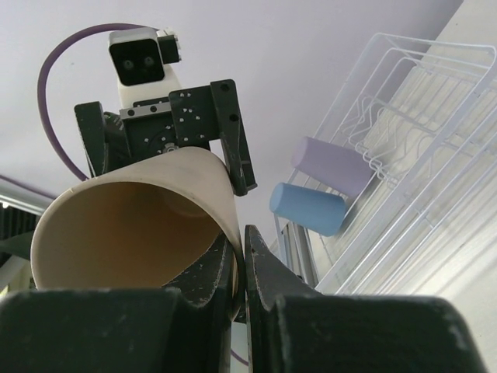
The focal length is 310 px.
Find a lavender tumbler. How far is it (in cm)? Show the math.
Position in the image: (337, 166)
Opposite edges: (297, 146), (367, 181)
Span in pixels = √((367 − 297)² + (181 − 146)²) = 78 px
Real span ≈ 14.1 cm
Distance = focal length × real span ÷ span in pixels = 310 × 14.1 ÷ 78 = 56.0 cm
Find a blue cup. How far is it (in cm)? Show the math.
Position in the image: (316, 210)
Opposite edges: (270, 198), (343, 219)
Span in pixels = √((343 − 270)² + (219 − 198)²) = 76 px
Real span ≈ 14.5 cm
Distance = focal length × real span ÷ span in pixels = 310 × 14.5 ÷ 76 = 59.1 cm
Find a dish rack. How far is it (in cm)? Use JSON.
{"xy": [415, 106], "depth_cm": 53.6}
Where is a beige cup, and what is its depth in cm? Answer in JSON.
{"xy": [128, 228], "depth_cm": 17.1}
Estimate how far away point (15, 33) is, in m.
0.63
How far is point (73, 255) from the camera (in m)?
0.13
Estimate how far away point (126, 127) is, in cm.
27.6
